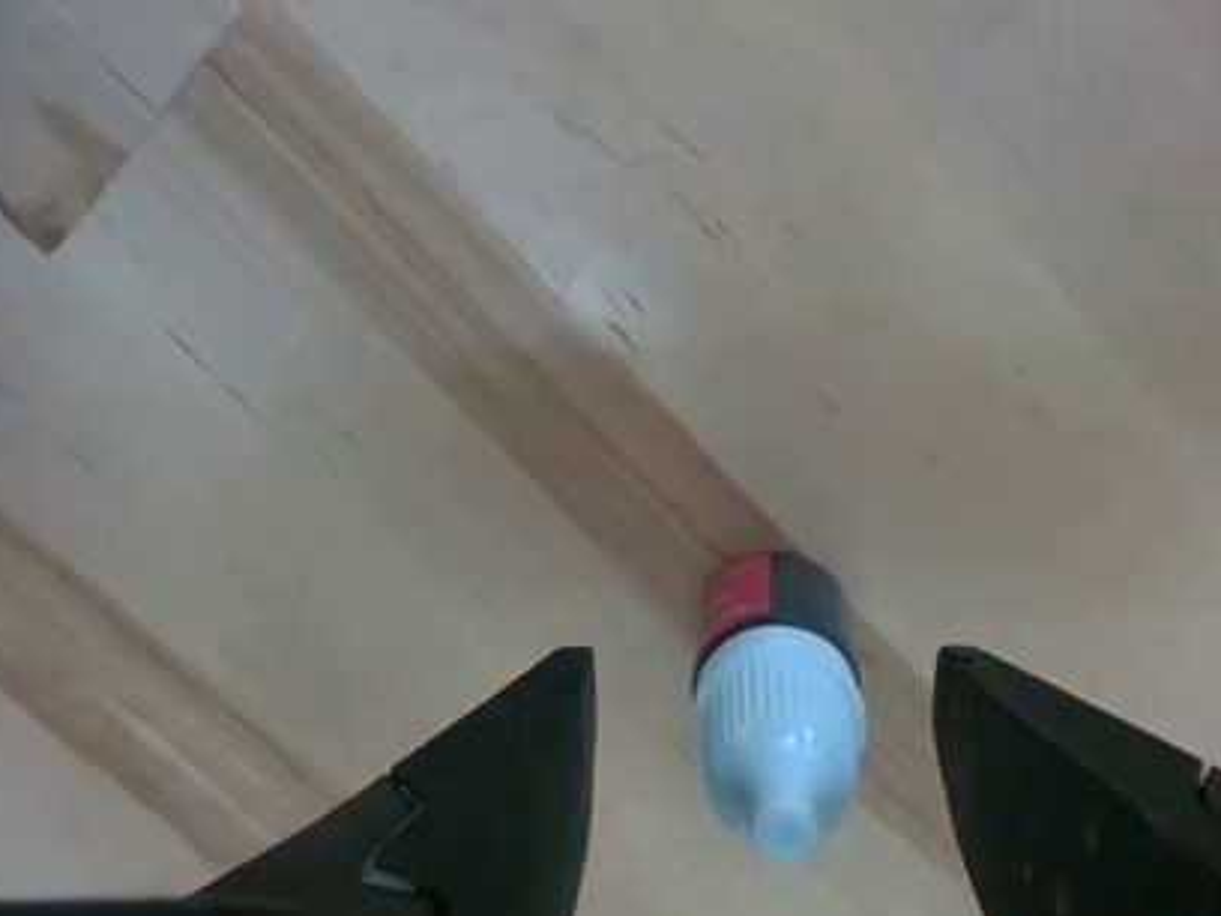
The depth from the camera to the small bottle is 8.9 cm.
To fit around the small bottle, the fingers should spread 1.7 cm.
